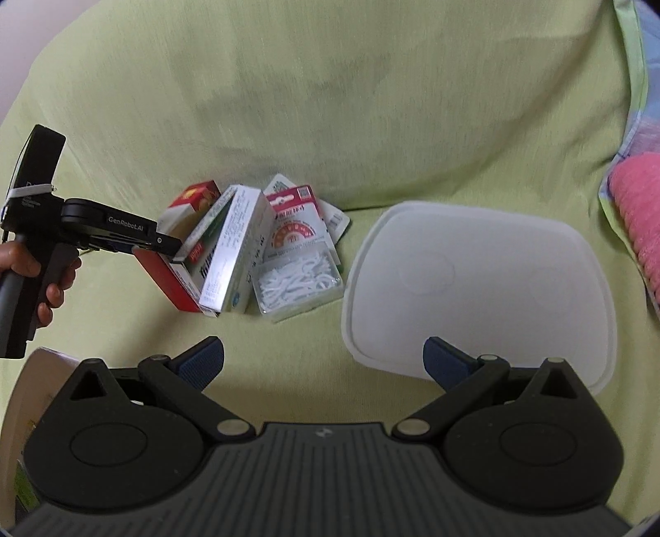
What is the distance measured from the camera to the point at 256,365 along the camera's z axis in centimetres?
27.8

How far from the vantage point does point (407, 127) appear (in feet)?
1.01

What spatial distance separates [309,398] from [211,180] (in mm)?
285

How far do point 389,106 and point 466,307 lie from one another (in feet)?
0.72

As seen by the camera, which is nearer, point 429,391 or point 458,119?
point 429,391

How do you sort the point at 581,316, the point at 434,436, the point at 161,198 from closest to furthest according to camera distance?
the point at 434,436, the point at 581,316, the point at 161,198

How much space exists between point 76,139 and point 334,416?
570 millimetres

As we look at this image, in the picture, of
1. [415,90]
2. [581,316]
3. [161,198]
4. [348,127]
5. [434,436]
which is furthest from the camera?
[161,198]

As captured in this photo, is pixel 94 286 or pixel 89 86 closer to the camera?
pixel 89 86

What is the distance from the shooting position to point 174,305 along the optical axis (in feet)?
1.22

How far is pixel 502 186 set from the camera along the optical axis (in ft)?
1.15

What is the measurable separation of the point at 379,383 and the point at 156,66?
42.4 centimetres

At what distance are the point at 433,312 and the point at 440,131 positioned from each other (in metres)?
0.20

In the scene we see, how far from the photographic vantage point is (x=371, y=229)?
36.2cm

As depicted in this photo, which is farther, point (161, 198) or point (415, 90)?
point (161, 198)

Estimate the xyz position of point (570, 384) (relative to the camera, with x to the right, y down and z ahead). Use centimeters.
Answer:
(7.3, 3.6, 6.4)

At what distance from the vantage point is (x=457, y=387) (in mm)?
74

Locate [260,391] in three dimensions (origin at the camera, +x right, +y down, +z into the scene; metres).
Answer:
(-0.057, 0.115, 0.257)

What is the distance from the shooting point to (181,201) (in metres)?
0.33

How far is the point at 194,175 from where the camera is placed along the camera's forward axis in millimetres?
393

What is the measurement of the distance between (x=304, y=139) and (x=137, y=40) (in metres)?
0.26

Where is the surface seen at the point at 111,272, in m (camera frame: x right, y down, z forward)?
(-0.407, 0.016, 0.494)

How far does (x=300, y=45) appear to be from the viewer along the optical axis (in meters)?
0.26
